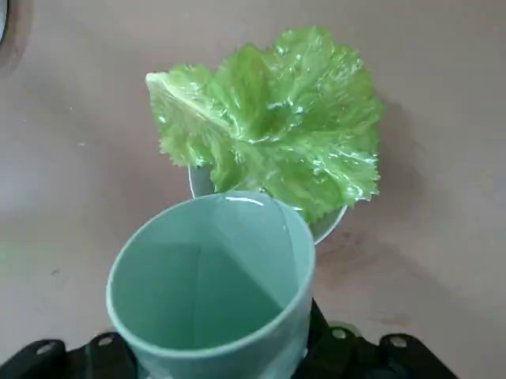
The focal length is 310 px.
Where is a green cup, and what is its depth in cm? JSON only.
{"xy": [212, 283], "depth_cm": 15.3}
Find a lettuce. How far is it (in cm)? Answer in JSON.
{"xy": [272, 147], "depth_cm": 19.0}
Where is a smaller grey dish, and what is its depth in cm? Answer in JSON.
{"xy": [327, 226], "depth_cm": 18.7}
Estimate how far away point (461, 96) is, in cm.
19.2
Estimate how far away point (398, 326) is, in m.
0.22
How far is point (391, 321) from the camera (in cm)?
22.0
